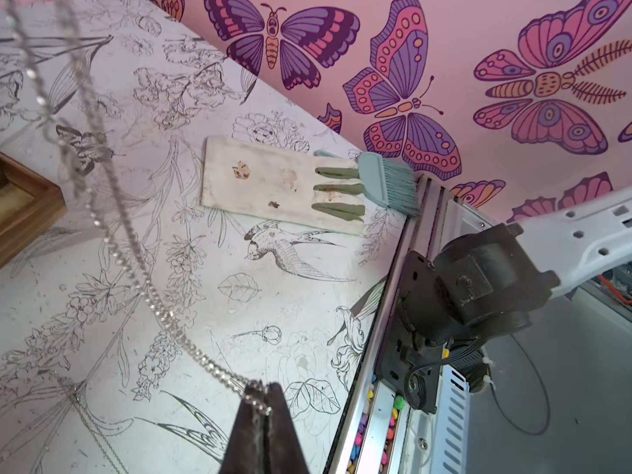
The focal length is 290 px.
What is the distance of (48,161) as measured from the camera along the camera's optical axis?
291 millimetres

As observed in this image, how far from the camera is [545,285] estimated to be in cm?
28.1

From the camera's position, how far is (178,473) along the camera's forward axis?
8.61 inches

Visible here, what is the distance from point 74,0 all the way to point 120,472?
69.8 centimetres

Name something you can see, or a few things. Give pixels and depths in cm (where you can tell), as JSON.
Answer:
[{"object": "cloth", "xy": [268, 190], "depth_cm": 41.4}, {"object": "necklace", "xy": [154, 301]}]

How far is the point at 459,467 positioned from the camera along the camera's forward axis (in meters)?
0.330

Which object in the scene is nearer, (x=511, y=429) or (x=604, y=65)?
(x=511, y=429)

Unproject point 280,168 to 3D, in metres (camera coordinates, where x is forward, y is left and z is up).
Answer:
(0.443, 0.058, 0.098)

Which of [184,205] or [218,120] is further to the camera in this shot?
[218,120]

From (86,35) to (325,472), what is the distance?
2.193ft

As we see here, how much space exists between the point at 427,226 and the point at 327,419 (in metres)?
0.347

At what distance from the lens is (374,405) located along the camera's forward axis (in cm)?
32.6

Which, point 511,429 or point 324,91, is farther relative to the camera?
point 324,91

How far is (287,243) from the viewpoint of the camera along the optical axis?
15.27 inches

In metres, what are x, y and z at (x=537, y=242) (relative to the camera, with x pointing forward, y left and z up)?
(0.293, -0.187, -0.004)

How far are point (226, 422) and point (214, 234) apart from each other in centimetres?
18.8

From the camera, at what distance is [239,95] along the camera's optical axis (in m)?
0.516

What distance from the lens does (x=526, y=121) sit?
51.2 centimetres
